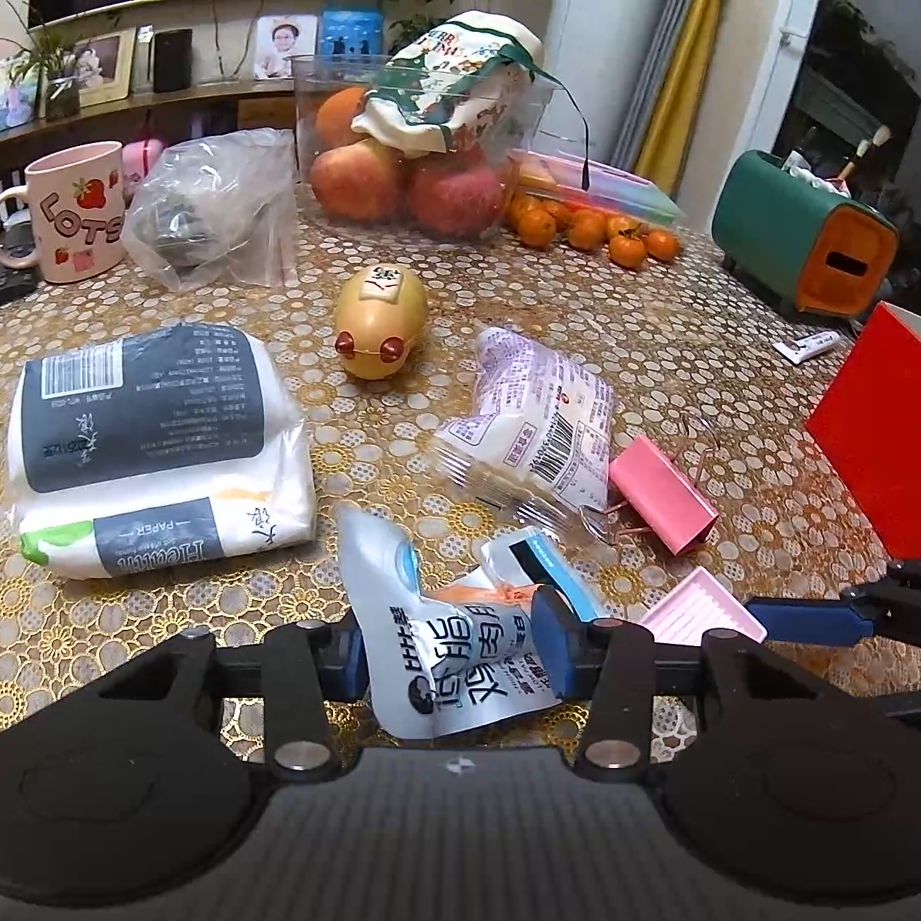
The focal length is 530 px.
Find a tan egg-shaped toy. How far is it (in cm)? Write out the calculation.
Position in the image: (383, 305)
Edge pixels: (333, 321), (425, 321)
Size in the image = 425 - 333 = 92 px
Actual size ≈ 4.6 cm
Depth = focal length · actual size / size in the image = 530 · 4.6 / 92 = 26.5 cm
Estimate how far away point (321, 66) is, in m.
0.321
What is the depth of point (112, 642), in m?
0.153
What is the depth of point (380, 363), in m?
0.250
